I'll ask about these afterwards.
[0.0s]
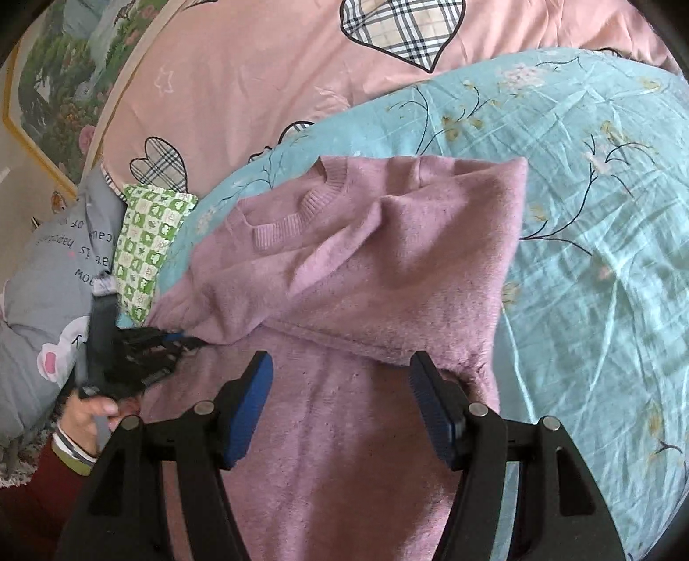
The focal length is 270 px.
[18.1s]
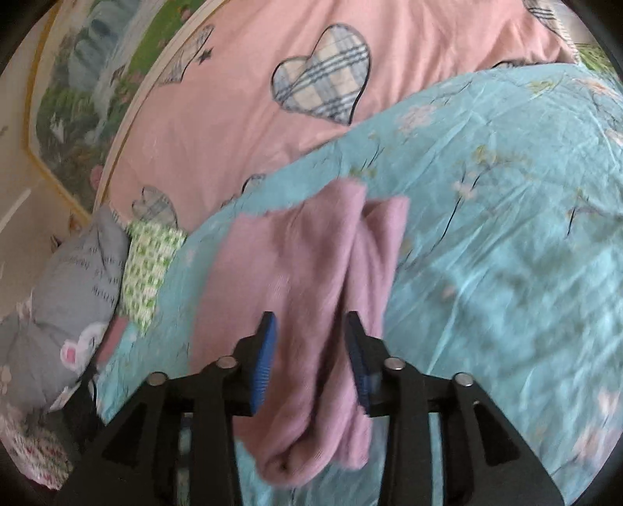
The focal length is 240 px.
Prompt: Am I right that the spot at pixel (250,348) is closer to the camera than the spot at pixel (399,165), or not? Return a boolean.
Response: True

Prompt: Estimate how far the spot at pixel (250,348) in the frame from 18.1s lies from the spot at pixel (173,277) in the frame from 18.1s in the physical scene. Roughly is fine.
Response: 61cm.

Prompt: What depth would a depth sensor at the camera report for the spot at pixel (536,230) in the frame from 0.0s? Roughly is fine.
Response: 16cm.

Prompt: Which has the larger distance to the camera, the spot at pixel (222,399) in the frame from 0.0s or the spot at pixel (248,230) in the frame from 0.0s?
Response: The spot at pixel (248,230) in the frame from 0.0s.

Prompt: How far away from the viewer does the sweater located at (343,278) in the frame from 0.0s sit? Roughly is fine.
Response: 22cm.

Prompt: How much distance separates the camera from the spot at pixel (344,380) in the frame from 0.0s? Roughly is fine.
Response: 18cm.

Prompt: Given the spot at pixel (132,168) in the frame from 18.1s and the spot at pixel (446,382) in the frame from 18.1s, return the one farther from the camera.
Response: The spot at pixel (132,168) in the frame from 18.1s.

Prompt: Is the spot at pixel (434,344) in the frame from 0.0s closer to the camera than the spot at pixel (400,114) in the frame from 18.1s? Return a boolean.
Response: True

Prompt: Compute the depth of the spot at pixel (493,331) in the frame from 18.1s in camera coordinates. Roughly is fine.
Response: 12cm.

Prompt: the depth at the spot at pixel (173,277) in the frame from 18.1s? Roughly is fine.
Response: 59cm.

